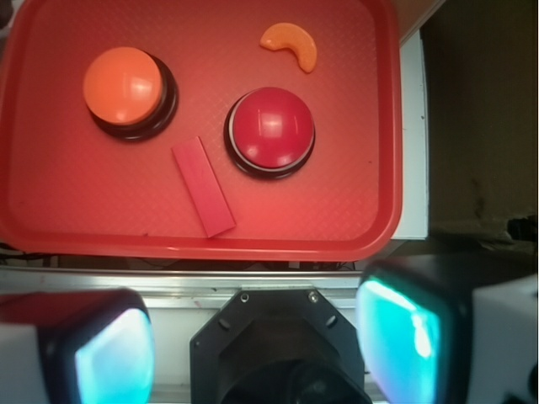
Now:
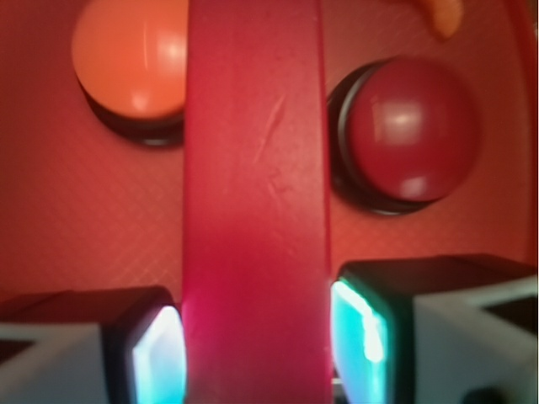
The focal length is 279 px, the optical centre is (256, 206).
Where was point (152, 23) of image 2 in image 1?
[126, 74]
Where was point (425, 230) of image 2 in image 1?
[297, 190]
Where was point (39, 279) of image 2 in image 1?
[57, 222]
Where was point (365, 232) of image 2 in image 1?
[258, 191]
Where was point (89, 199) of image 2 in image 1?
[91, 172]
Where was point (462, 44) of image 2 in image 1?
[323, 73]
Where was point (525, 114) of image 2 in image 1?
[372, 116]
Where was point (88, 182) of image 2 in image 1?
[91, 162]
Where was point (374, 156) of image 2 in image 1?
[247, 142]
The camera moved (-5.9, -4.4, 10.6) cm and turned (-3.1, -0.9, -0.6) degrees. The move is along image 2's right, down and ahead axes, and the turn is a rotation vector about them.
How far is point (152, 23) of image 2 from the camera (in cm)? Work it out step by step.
Match in image 1: (126, 74)
Lens distortion: too large to triangulate
Estimated depth ≈ 11.8 cm
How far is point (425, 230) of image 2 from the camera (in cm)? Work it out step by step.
Match in image 1: (297, 190)
Lens distortion: too large to triangulate
Estimated depth ≈ 16.5 cm
